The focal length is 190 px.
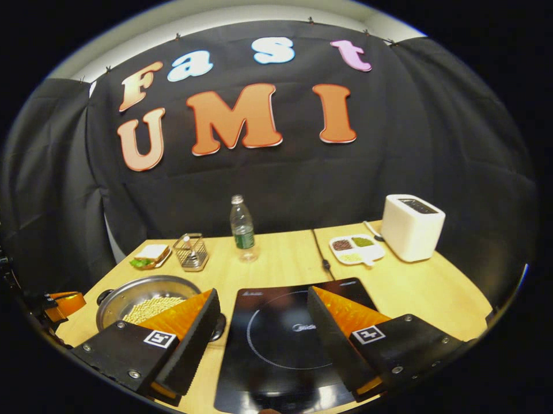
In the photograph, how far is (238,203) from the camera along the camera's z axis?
50.3 centimetres

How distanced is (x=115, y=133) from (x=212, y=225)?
78.3 cm

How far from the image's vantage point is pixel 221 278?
0.47 metres

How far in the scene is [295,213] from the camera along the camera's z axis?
2.627 ft

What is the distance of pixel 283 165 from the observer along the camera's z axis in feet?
2.39

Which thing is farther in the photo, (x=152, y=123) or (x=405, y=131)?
(x=405, y=131)

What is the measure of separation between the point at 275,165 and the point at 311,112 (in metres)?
0.30

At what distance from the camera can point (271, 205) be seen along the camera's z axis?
78.6cm

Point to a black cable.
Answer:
(319, 253)

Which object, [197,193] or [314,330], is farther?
[197,193]

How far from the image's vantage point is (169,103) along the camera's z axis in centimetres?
58.2

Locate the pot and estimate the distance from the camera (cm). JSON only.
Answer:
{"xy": [143, 286], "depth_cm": 32.8}

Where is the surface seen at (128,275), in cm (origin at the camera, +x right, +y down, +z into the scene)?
(-51.0, 27.3, 44.1)

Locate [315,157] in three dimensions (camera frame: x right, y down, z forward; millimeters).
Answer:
(166, -233, 724)

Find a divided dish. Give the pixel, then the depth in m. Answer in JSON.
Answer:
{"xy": [355, 249], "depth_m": 0.526}

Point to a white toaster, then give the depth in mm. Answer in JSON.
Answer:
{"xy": [411, 227], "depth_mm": 404}

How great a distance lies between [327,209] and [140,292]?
0.78 meters

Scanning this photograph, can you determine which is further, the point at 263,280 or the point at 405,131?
the point at 405,131

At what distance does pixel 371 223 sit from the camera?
71.4 cm

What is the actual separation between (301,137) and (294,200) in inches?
11.95

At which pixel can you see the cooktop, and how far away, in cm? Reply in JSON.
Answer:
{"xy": [281, 339], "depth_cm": 22.1}

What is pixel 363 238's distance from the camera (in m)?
0.59
